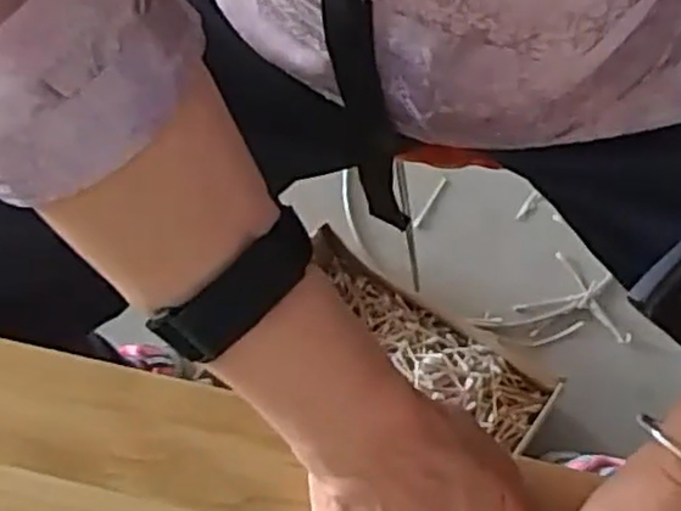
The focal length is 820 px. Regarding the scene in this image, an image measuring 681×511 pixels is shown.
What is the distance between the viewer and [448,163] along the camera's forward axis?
0.536 meters

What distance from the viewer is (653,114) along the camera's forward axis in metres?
0.391

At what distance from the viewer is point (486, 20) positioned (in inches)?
9.62

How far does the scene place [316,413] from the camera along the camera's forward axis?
0.327m

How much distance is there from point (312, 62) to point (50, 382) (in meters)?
0.202

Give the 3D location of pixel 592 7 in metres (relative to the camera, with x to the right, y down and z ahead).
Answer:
(0.072, -0.070, 0.235)

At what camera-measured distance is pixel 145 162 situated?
0.294 m

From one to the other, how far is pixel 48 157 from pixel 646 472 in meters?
0.243

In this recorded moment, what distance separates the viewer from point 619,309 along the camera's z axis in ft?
2.849

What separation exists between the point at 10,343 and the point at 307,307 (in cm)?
18.8

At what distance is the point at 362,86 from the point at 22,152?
16.2cm

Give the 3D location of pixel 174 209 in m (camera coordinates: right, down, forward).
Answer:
(-0.056, -0.015, 0.296)

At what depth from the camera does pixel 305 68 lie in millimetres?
402

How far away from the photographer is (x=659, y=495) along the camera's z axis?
0.295 m

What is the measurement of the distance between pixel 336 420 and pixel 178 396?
11.5 centimetres

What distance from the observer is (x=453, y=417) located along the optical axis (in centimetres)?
35.0

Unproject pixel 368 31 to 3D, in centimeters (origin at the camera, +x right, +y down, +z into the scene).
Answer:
(1.3, -9.0, 34.6)

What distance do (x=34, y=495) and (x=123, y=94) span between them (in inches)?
8.88
